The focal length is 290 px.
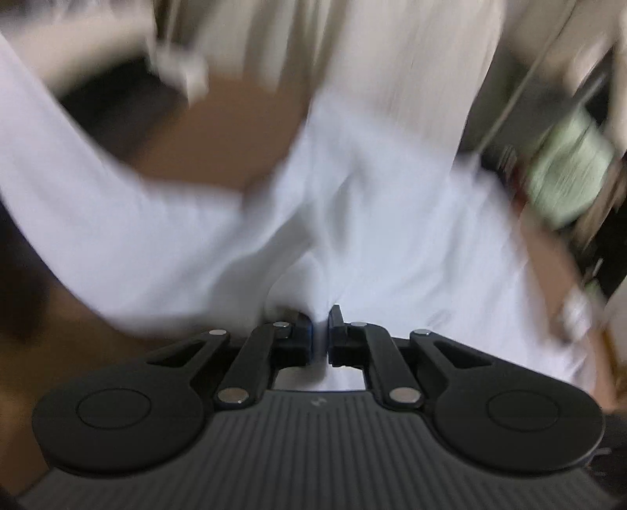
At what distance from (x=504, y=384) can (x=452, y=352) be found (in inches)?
0.94

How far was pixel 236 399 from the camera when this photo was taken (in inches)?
2.38

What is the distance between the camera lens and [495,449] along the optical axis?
0.135ft

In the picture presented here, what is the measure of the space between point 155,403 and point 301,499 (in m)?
0.04

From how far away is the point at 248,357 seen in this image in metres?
0.08

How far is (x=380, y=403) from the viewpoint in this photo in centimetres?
6.2

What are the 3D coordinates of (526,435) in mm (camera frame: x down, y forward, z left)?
(37, 41, -44)

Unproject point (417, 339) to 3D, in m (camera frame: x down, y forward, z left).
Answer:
(0.026, 0.090, -0.032)

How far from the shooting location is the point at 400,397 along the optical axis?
0.199 feet

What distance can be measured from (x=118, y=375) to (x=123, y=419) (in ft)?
0.05

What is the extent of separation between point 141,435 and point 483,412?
75mm

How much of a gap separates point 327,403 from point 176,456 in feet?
0.12

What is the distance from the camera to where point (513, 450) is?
0.128ft

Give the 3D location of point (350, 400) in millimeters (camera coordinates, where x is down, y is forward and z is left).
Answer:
(33, 62, -7)

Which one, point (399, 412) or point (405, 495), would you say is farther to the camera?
point (399, 412)

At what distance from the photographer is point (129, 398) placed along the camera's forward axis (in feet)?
0.18

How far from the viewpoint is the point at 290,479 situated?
0.135 ft

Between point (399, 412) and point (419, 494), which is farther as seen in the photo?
point (399, 412)

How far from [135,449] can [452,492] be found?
61 mm

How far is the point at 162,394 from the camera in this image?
58 millimetres
